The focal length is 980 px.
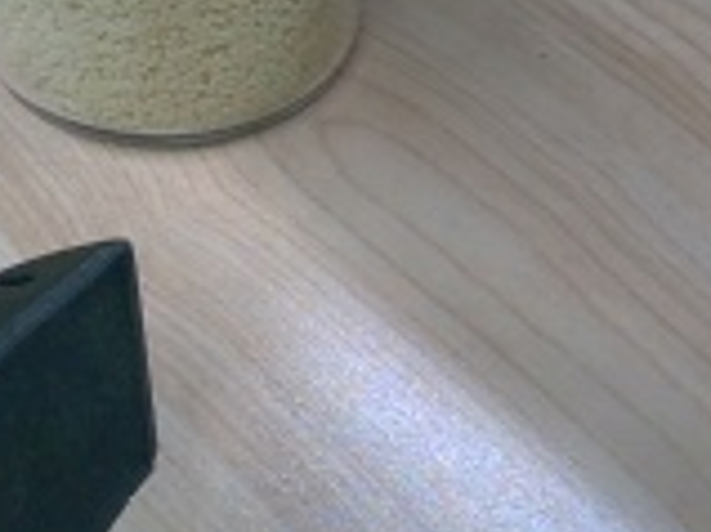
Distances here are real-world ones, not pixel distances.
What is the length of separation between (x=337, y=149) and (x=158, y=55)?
0.030 m

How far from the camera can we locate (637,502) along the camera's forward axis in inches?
4.62

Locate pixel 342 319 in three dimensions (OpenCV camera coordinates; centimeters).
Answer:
(-0.1, 0.7, 13.1)

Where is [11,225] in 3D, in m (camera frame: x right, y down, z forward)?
(-0.044, -0.006, 0.137)

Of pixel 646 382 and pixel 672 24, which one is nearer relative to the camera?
pixel 646 382

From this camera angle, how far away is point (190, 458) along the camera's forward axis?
0.391 feet

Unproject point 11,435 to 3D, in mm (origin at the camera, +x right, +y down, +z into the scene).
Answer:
(-23, 12, 73)

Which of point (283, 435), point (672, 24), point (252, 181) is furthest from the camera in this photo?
point (672, 24)

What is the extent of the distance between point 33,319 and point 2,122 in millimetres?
80

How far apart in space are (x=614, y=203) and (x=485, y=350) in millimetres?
35

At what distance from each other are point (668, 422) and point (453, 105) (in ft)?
0.202

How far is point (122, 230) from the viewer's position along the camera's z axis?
0.452 ft

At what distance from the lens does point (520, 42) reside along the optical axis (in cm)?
16.6

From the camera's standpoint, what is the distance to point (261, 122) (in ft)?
0.494

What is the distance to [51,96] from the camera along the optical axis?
0.142 meters

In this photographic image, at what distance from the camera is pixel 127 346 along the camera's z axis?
0.296ft

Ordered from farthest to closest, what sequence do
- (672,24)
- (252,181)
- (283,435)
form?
(672,24) → (252,181) → (283,435)

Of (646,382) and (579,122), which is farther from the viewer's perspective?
(579,122)

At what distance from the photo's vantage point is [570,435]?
12.2 centimetres

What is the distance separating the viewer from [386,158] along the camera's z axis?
0.148 metres
